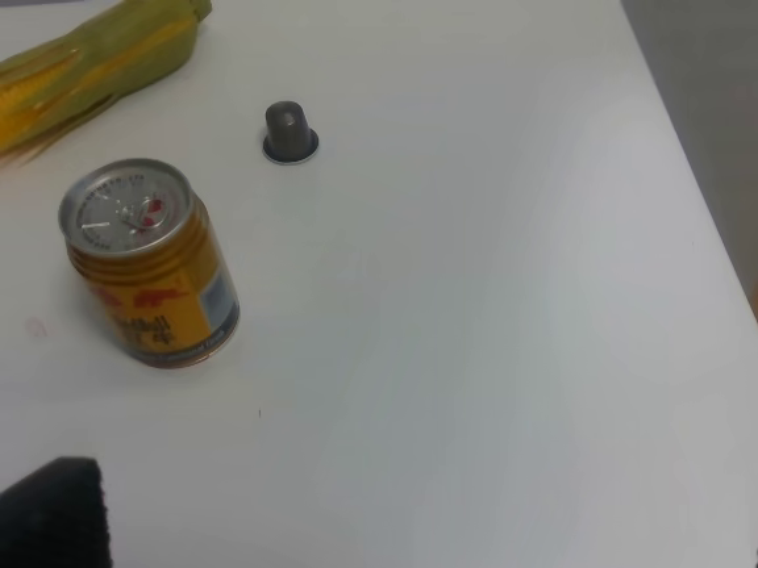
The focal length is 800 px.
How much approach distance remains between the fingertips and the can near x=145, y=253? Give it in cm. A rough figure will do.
~24 cm
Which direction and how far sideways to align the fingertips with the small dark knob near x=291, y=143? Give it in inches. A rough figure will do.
left: 3 in
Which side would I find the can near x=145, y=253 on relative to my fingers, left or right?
left
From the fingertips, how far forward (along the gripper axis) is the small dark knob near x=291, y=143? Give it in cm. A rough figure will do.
~42 cm
